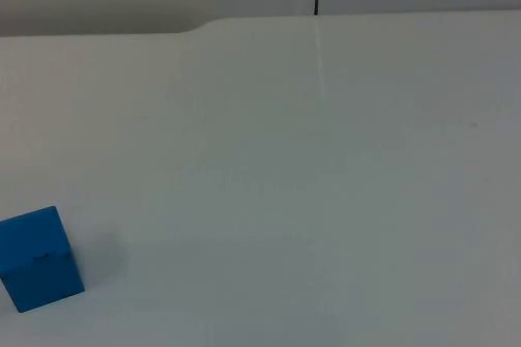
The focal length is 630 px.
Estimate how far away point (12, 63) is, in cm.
67.7
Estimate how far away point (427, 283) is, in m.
0.478
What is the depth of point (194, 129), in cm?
60.2
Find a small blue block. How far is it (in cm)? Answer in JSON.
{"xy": [35, 263], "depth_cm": 43.6}
